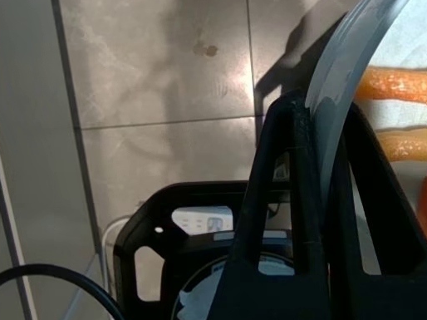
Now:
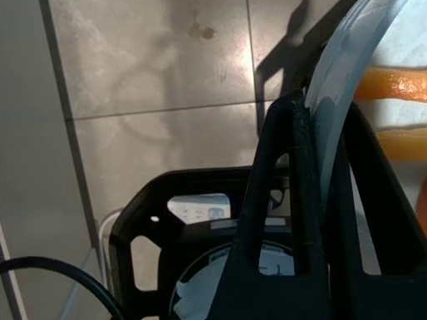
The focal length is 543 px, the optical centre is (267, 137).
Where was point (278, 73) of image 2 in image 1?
[277, 89]
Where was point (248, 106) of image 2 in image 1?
[248, 120]
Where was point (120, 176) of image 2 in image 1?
[125, 186]
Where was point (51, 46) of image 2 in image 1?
[63, 60]
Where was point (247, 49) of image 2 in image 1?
[247, 66]
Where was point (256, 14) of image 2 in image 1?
[256, 33]
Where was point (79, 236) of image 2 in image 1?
[83, 243]
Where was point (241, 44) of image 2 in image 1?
[242, 61]
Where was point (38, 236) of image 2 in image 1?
[47, 236]
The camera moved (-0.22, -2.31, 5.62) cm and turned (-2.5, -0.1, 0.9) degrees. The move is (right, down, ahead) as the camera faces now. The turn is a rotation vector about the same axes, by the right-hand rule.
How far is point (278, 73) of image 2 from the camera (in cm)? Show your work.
Same point in image 1: (277, 89)
Lens distortion: small
With the camera's turn undone = (277, 89) rotated by (2.5, 0.1, -0.9) degrees = (277, 65)
Shift in y = 65 - 73 = -8 px, too small to triangulate
Depth by eye: about 107.5 cm
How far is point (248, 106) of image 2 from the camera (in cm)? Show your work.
Same point in image 1: (248, 120)
Lens distortion: small
With the camera's turn undone = (248, 120) rotated by (2.5, 0.1, -0.9) degrees = (248, 97)
Shift in y = 97 - 106 = -9 px, too small to triangulate
Depth by eye: about 109.5 cm
